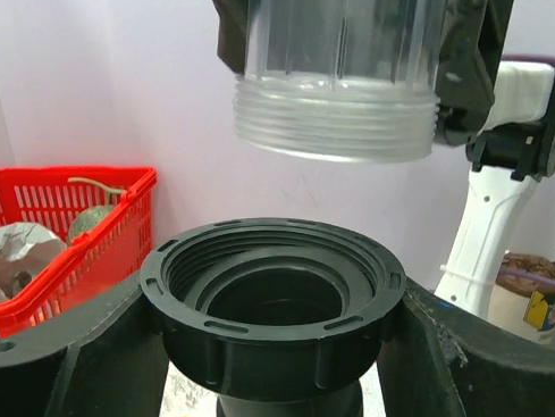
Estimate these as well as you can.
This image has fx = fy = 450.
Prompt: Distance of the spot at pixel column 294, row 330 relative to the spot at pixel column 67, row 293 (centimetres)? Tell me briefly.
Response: 51.5 centimeters

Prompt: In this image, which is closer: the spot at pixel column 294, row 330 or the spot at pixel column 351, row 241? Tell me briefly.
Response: Pretty sure it's the spot at pixel column 294, row 330.

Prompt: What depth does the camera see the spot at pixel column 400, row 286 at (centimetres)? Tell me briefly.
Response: That's 11.3 centimeters.

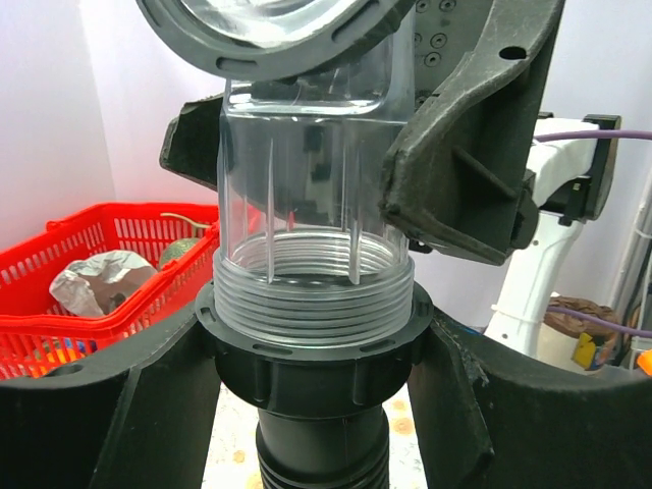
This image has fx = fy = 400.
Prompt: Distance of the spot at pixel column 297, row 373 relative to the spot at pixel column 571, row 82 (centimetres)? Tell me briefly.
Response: 74.7 centimeters

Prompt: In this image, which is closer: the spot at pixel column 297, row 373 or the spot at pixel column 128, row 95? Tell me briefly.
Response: Pretty sure it's the spot at pixel column 297, row 373.

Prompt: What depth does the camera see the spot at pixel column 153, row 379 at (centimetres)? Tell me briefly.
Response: That's 8.0 centimeters.

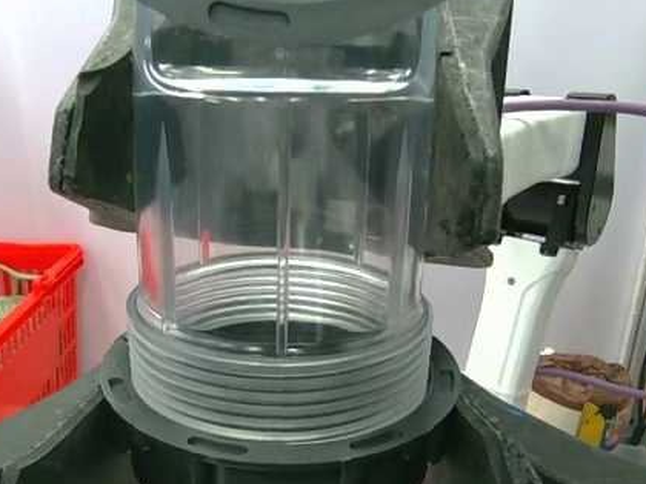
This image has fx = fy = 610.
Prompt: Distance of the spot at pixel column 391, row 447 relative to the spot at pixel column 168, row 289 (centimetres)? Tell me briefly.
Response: 4.3 centimeters

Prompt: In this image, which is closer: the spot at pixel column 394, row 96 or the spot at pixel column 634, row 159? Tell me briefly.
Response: Pretty sure it's the spot at pixel column 394, row 96.

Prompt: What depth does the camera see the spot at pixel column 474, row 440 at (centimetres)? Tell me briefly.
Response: That's 9.5 centimeters.

